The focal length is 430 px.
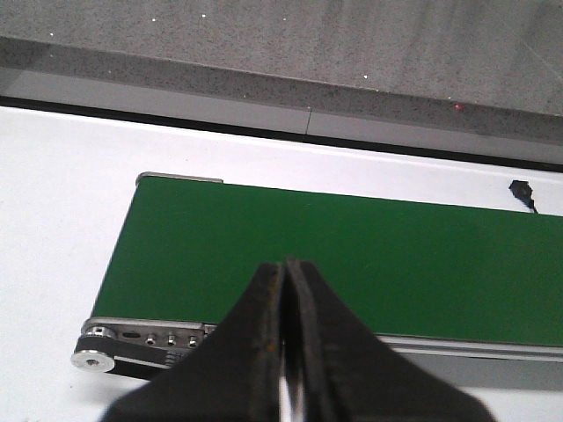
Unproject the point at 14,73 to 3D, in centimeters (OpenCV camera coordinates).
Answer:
(-33.6, -15.0, 54.8)

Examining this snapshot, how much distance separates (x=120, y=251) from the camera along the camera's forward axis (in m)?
0.345

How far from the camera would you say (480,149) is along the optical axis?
2.045 ft

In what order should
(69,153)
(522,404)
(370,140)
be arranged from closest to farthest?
(522,404)
(69,153)
(370,140)

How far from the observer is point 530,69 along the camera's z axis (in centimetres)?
69.0

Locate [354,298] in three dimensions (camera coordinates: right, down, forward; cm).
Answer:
(5.7, 8.4, 34.4)

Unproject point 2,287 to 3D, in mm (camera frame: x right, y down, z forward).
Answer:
(-244, 83, 382)

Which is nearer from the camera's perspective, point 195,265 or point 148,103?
point 195,265

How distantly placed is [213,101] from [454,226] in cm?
33.6

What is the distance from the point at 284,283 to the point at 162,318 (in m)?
0.231

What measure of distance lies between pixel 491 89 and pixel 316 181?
0.942ft

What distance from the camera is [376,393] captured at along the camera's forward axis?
0.055 meters

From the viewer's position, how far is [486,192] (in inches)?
23.23

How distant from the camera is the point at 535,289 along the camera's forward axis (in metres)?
0.379

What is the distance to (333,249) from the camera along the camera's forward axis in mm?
379

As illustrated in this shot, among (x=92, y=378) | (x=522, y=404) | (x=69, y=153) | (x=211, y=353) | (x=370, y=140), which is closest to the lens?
(x=211, y=353)

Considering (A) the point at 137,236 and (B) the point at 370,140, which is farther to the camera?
(B) the point at 370,140

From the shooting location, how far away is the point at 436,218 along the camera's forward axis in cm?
42.8

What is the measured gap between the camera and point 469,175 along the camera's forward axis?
2.008 ft

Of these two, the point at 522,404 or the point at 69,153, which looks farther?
the point at 69,153

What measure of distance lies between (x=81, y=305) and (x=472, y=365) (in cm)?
35.5

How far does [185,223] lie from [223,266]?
5.7 centimetres

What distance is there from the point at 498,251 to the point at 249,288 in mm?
377
